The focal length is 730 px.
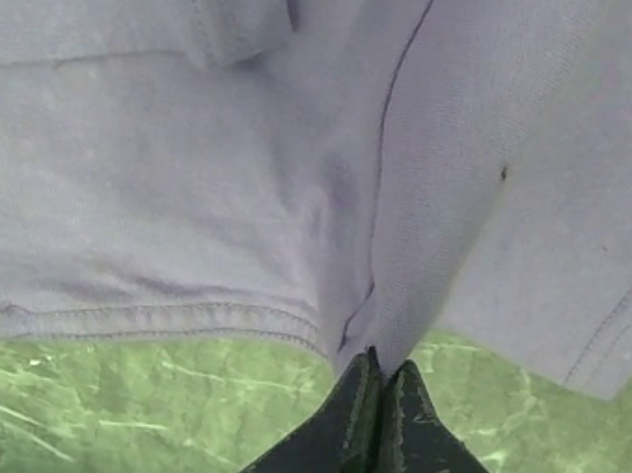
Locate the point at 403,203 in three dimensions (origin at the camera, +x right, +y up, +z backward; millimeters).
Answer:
(20, 7, -162)

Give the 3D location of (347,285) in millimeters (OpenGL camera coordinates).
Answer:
(9, -13, -195)

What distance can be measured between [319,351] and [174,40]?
94 millimetres

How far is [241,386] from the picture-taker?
9.03 inches

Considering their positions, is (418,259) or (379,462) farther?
(418,259)

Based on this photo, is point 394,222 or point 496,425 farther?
point 496,425

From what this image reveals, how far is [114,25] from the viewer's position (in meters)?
0.183

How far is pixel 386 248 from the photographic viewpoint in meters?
0.165

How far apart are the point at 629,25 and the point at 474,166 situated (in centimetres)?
5.8

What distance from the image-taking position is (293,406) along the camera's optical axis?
233 millimetres

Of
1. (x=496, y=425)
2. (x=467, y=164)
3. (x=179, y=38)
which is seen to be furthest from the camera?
(x=496, y=425)

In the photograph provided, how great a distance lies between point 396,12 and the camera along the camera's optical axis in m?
0.172

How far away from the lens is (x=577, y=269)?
8.05 inches

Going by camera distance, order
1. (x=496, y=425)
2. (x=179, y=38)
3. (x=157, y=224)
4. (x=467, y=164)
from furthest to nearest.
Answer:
(x=496, y=425) → (x=157, y=224) → (x=179, y=38) → (x=467, y=164)

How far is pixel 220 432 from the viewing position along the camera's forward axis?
0.238m

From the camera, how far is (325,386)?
0.748 ft

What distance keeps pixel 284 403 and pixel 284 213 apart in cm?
6.7

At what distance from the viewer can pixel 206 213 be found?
203mm

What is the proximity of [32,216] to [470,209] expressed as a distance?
11.9cm

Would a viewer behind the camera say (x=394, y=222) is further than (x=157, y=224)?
No

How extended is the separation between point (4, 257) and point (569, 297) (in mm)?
160

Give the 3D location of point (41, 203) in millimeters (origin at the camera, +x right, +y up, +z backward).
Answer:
(-71, 8, -204)
